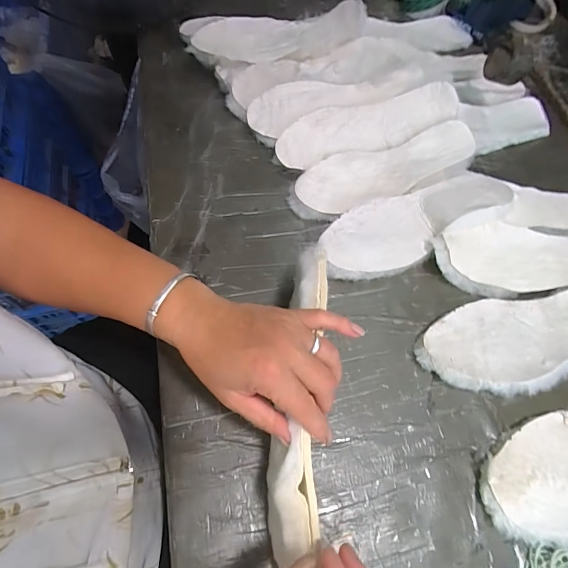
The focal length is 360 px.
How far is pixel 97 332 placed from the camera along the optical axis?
0.441 m

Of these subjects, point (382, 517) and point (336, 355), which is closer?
point (336, 355)

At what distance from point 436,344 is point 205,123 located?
16.45 inches

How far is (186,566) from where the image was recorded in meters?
0.287

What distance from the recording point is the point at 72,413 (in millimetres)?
233

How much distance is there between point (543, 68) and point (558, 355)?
52.5cm

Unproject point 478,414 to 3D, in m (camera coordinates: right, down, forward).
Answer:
(0.197, 0.133, 0.368)

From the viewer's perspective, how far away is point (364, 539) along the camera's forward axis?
1.010 feet

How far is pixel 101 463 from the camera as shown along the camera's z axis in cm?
22.4

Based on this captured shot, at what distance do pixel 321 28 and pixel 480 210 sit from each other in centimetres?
39.7

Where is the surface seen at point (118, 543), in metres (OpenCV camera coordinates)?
(-0.108, 0.170, 0.238)

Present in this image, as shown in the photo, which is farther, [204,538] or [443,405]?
[443,405]

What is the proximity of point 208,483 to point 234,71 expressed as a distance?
0.527m

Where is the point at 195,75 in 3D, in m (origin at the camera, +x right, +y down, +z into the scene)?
(-0.135, -0.318, 0.553)

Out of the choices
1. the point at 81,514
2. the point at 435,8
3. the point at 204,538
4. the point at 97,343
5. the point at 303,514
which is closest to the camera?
the point at 81,514

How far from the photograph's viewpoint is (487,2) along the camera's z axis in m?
0.670

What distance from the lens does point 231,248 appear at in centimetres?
42.6

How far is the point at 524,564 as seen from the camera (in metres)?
0.309

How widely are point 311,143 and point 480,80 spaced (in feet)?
1.111

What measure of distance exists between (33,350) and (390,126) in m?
0.491

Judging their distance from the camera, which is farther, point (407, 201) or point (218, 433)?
point (407, 201)

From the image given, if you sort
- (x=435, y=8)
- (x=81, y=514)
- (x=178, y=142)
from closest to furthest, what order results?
1. (x=81, y=514)
2. (x=178, y=142)
3. (x=435, y=8)

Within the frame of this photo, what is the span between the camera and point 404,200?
1.516 ft
